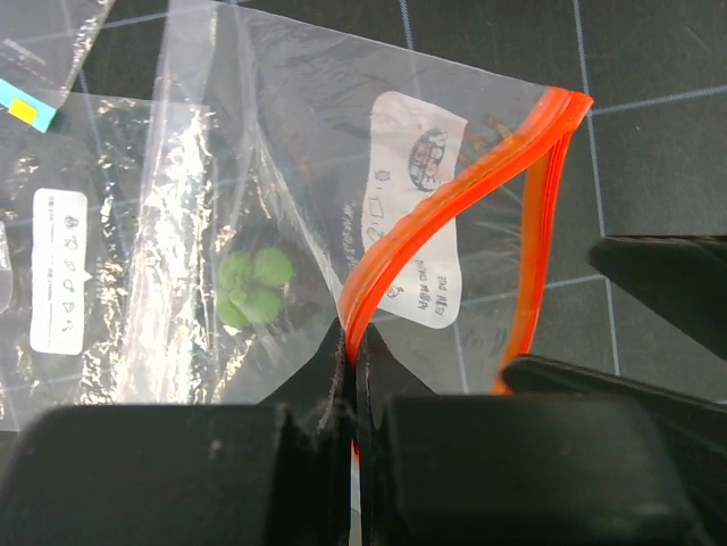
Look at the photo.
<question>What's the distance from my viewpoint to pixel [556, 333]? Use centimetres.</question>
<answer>30.7</answer>
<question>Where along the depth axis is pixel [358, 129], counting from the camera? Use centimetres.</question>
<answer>28.2</answer>
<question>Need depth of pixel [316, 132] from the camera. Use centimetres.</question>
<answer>28.2</answer>
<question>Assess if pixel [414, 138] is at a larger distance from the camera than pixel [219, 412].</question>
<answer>Yes</answer>
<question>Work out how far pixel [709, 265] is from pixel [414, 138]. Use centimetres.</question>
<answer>17.9</answer>
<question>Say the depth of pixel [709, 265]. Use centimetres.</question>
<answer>15.3</answer>
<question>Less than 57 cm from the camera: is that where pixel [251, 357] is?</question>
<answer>Yes</answer>
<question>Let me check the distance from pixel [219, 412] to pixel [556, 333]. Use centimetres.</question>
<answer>31.0</answer>
